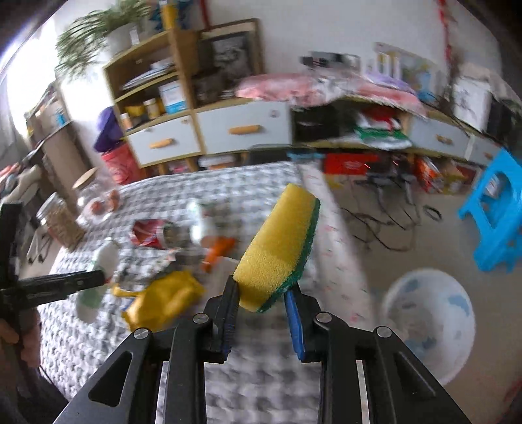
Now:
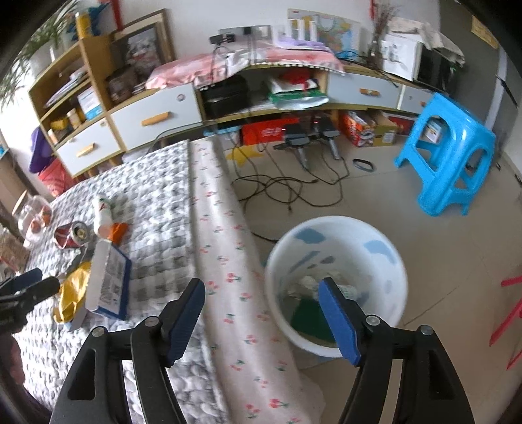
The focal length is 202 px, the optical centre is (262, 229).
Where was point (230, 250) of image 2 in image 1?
[355, 291]
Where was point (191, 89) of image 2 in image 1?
[285, 107]
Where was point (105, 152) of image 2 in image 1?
[183, 150]
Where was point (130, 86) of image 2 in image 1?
[219, 90]
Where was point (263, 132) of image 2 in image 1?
[345, 164]
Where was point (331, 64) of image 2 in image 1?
[417, 108]
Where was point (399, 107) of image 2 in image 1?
[467, 157]
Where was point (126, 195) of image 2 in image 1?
[229, 206]
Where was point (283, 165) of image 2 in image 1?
[362, 201]
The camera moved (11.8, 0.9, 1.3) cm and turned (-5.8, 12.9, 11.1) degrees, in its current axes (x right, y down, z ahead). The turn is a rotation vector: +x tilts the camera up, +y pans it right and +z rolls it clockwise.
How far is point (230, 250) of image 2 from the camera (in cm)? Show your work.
Same point in image 1: (355, 291)
Lens distortion: too large to triangulate
Depth by eye ≈ 25.2 cm
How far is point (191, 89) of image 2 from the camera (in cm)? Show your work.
Same point in image 1: (285, 107)
Lens distortion: too large to triangulate
Depth by eye ≈ 58.2 cm
